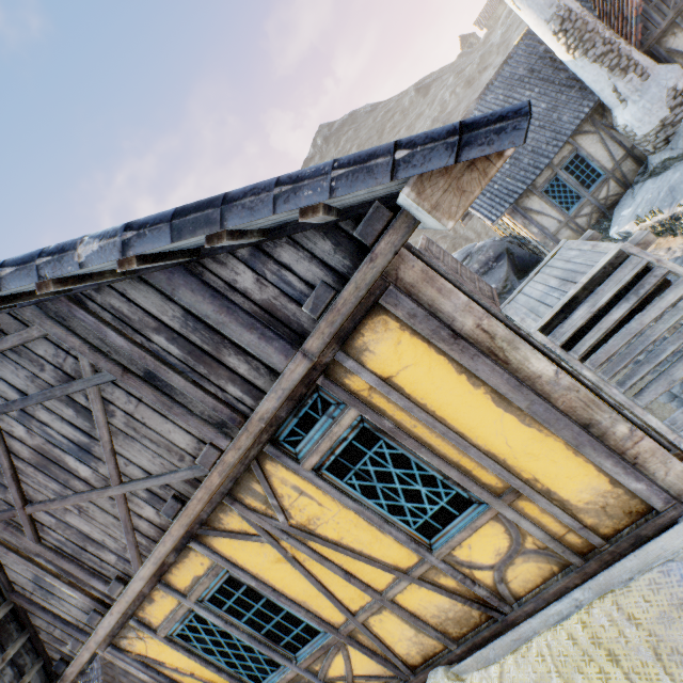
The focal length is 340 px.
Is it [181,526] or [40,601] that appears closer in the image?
[181,526]

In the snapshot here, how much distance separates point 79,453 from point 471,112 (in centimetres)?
1571

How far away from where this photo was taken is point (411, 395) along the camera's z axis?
2584 mm

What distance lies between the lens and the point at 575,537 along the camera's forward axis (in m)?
2.80

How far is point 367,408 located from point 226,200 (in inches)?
69.6

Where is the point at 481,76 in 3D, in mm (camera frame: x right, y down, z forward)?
(24143, -45623, 58750)

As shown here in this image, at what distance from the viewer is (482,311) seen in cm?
236

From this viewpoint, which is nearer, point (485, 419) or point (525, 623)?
point (485, 419)

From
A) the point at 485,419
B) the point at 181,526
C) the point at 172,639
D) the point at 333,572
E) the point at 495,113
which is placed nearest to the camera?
the point at 495,113

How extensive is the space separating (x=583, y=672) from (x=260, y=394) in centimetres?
298

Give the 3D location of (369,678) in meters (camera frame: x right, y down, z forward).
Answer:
(0.30, 3.62, 3.67)

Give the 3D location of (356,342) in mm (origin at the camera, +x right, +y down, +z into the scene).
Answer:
(113, 4, 2504)

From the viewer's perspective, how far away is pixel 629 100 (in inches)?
389

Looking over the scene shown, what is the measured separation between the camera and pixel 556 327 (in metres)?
5.58

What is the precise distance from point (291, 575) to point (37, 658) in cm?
317

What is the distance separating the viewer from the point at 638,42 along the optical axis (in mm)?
9422

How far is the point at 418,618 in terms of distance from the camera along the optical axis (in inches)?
130

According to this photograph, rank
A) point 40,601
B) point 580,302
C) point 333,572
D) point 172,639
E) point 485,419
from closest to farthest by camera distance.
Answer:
point 485,419
point 333,572
point 40,601
point 172,639
point 580,302

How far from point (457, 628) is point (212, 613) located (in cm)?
252

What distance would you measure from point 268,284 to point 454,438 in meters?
1.78

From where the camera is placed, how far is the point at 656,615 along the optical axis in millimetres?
2246

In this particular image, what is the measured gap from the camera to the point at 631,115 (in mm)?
9969

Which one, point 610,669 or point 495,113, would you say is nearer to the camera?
point 495,113
